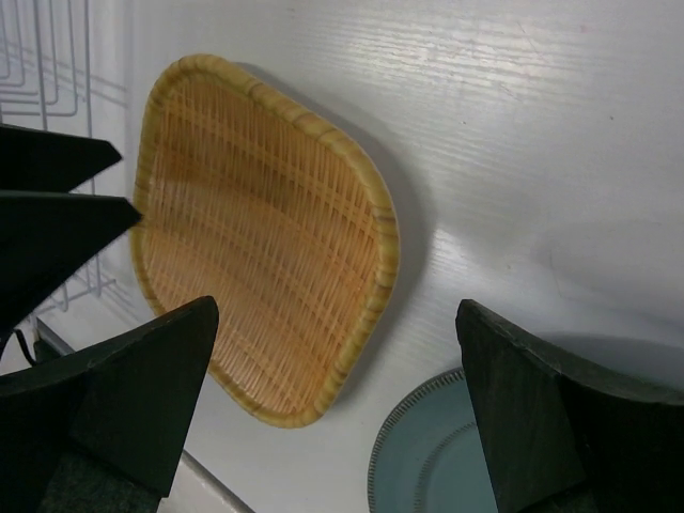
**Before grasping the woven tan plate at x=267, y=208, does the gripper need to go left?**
yep

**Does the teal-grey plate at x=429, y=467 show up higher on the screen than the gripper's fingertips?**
nope

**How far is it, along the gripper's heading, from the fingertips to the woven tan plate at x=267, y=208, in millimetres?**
96 millimetres

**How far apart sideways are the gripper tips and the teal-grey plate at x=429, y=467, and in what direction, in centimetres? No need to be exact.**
5 centimetres right

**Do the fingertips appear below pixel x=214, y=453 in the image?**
nope

